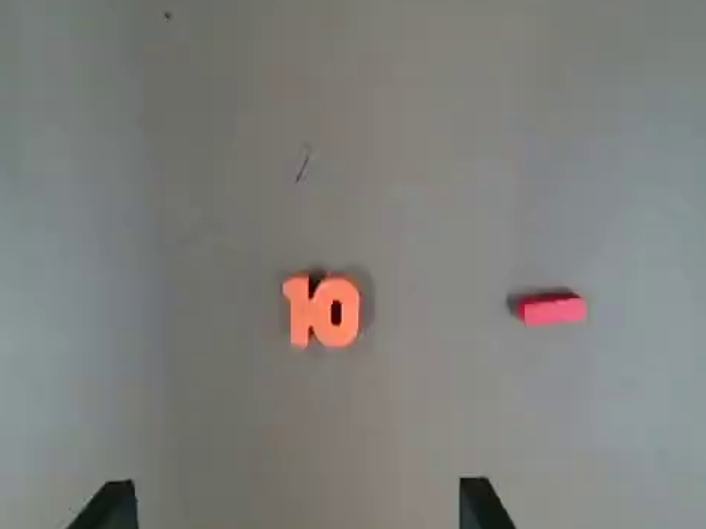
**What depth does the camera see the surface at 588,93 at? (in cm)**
approx. 29.1cm

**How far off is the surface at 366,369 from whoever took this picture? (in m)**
approx. 0.321m

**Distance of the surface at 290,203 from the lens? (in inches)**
approx. 12.0in

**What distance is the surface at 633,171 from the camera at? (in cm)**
approx. 29.8cm

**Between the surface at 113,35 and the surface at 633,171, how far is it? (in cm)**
approx. 27.0cm

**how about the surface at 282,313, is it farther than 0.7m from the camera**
no

